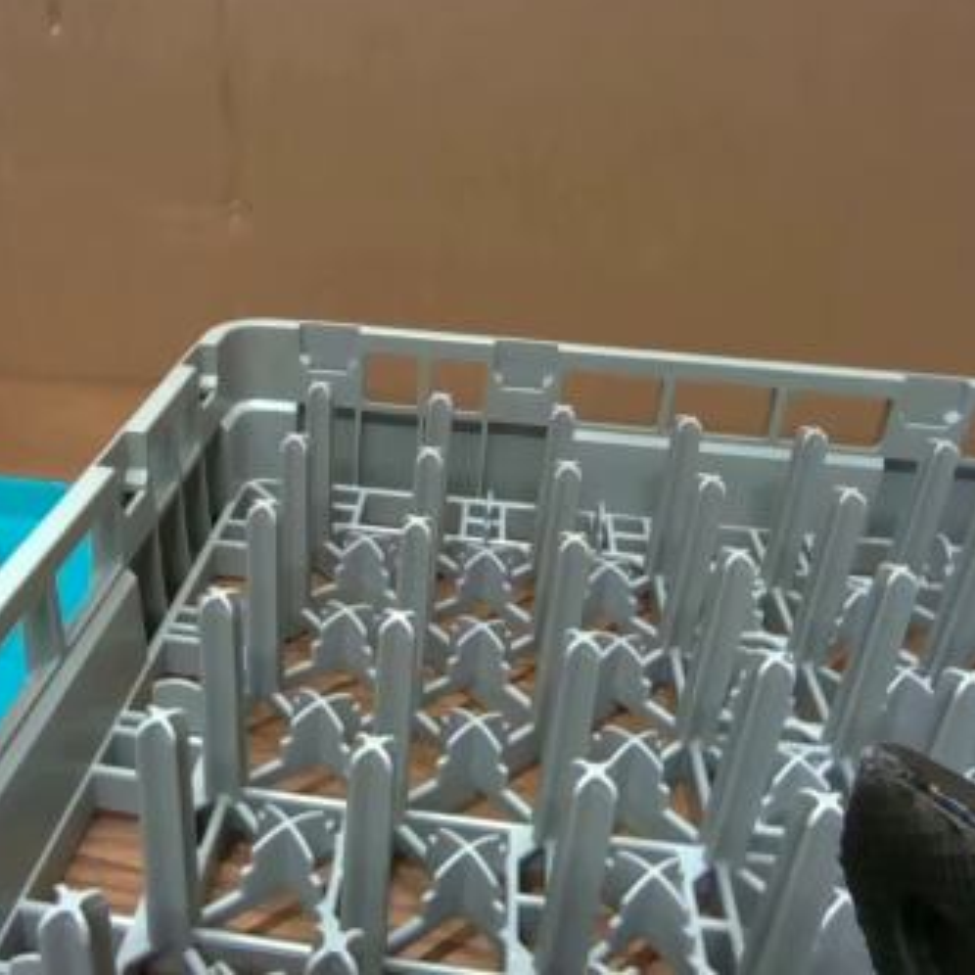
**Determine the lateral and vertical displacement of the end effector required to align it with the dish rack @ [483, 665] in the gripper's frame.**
3.6 cm to the right, then 15.7 cm down

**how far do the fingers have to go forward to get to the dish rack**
22.4 cm

